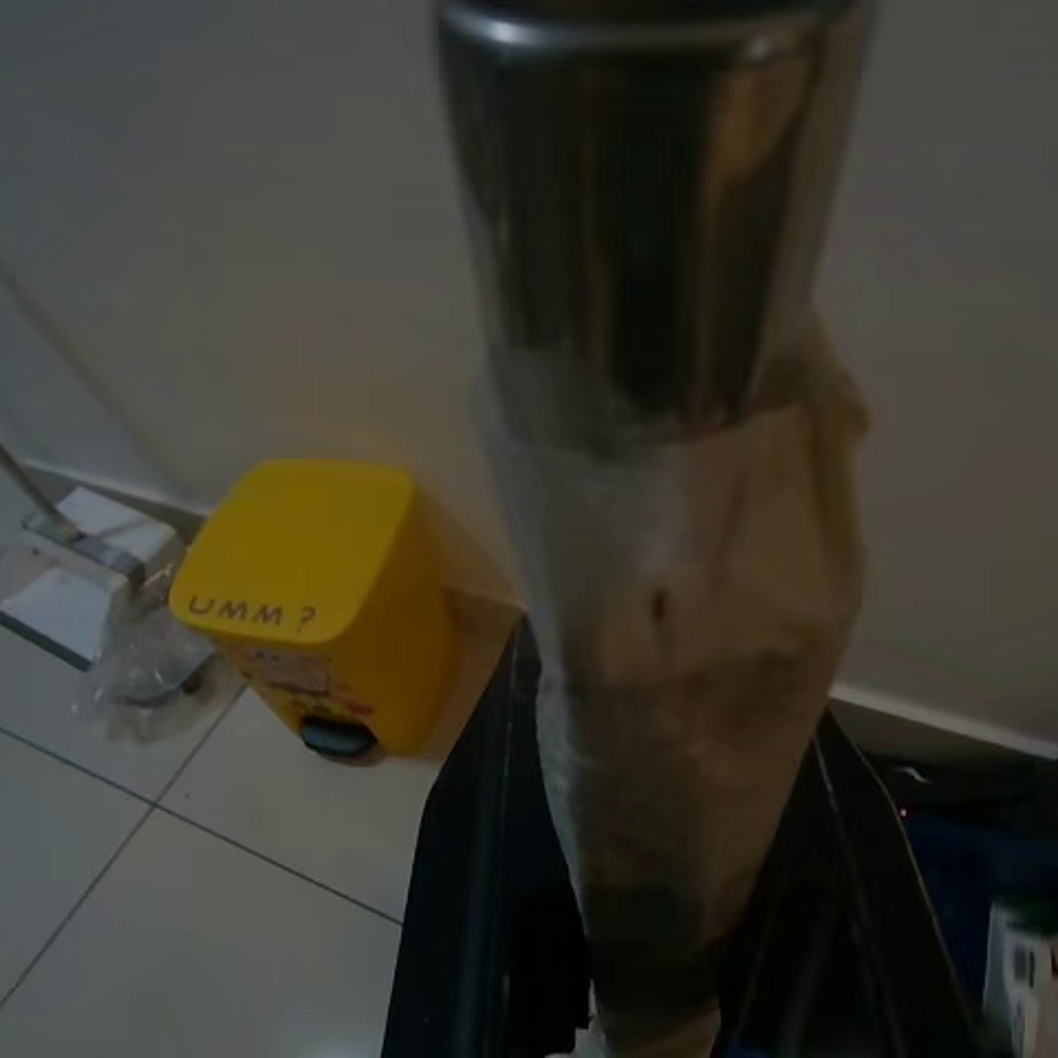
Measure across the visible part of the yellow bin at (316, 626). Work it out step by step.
True span ≈ 26.9 cm
Edges: (256, 689), (420, 519)
Span in pixels = sqrt((420 - 256)^2 + (689 - 519)^2) = 236 px
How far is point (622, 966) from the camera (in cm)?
6.8
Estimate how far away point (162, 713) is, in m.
1.17
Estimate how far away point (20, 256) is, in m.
0.94
